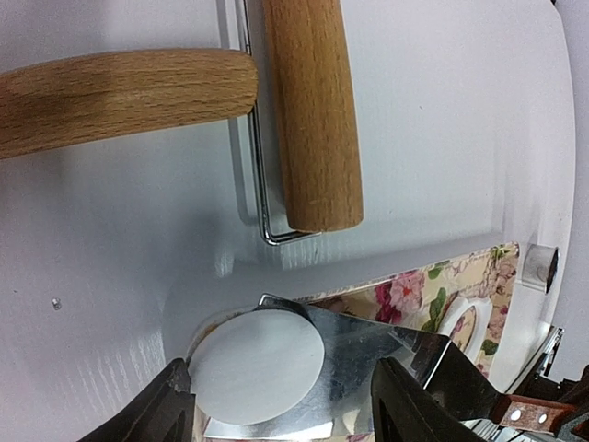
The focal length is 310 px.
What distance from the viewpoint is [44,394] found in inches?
3.37

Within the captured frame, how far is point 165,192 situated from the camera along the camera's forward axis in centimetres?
10.4

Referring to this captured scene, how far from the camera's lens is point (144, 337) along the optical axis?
10.6cm

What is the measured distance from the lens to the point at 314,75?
9.7cm

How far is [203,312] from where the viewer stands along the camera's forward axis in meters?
0.117

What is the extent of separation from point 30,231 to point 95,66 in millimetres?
60

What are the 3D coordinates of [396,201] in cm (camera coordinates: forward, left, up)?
(16.1, -5.8, 0.8)

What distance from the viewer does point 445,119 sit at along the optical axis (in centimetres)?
17.7

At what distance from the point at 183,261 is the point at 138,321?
29 millimetres

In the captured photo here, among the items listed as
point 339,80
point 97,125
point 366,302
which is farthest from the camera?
point 366,302

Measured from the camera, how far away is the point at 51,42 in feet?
0.245

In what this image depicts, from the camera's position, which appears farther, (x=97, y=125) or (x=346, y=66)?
(x=346, y=66)

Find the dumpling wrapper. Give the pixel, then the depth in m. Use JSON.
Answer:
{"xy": [258, 364], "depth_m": 0.106}

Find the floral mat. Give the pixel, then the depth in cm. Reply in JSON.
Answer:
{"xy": [413, 290], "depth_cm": 17.6}

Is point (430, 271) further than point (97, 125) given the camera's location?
Yes

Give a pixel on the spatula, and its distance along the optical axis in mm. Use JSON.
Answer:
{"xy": [367, 354], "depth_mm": 140}

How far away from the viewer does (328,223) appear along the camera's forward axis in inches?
4.29

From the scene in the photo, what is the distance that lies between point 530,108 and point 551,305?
0.440m

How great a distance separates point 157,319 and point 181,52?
0.304 feet

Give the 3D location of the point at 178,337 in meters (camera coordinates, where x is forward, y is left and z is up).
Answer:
(0.112, 0.043, -0.048)
